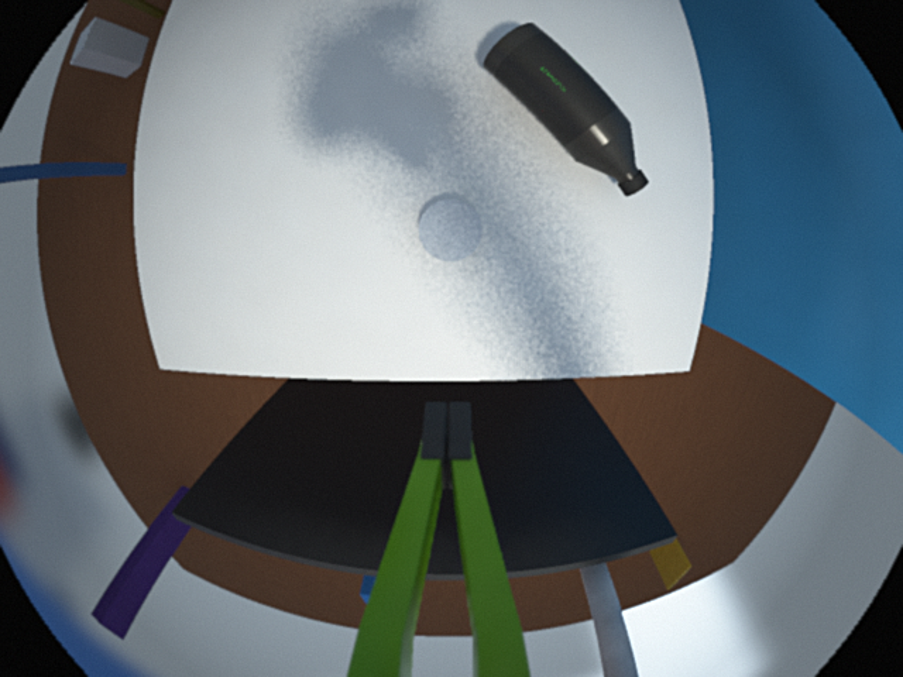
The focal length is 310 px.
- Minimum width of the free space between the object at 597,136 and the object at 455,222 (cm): 10.6
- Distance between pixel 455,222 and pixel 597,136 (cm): 15.1
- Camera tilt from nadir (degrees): 20
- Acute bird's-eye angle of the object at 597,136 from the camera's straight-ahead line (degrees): 44
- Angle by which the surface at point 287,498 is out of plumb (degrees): 0
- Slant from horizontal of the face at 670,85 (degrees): 0
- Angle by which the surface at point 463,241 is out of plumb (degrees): 90
